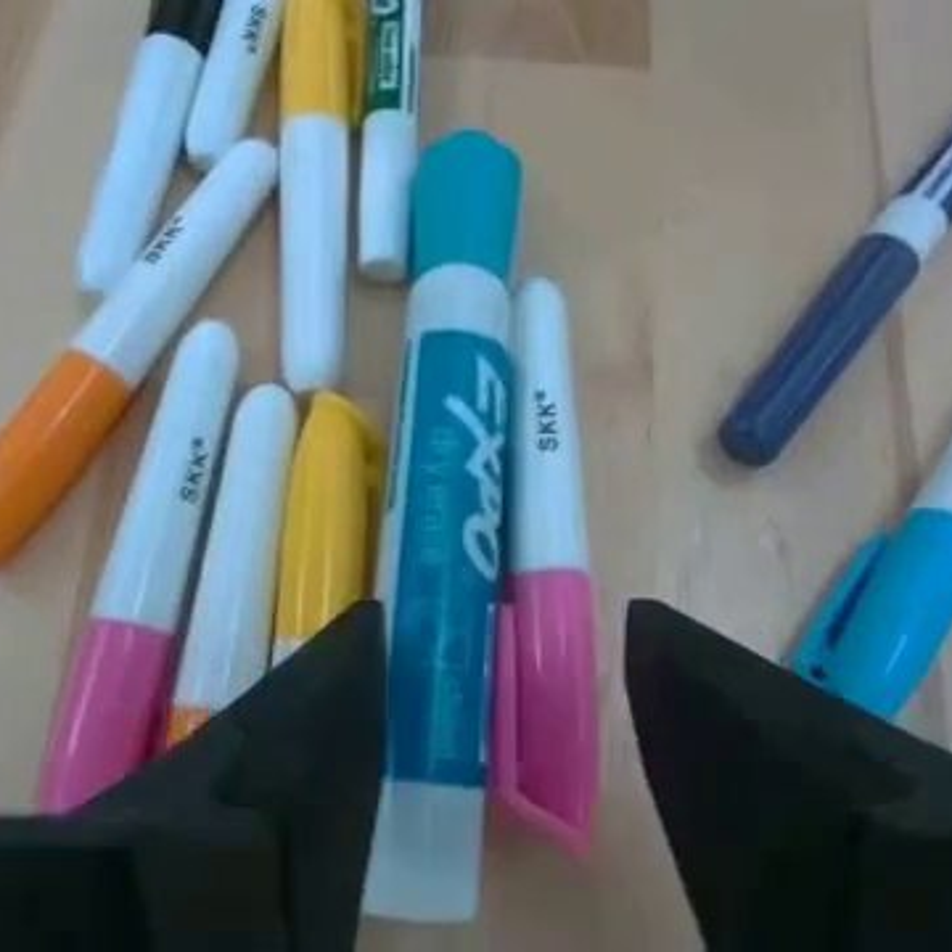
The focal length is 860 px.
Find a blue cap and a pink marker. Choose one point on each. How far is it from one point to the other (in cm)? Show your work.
Blue cap: at (469, 167), depth: about 14.1 cm
Pink marker: at (117, 688), depth: about 11.7 cm
Difference in the image plane: about 9.4 cm
Depth difference = 14.1 - 11.7 = 2.4 cm
Total distance = sqrt(difference in the image plane^2 + depth difference^2) = sqrt(9.4^2 + 2.4^2) = 9.7 cm
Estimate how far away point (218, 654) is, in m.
0.120
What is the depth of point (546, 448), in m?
0.129
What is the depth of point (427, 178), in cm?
14.3
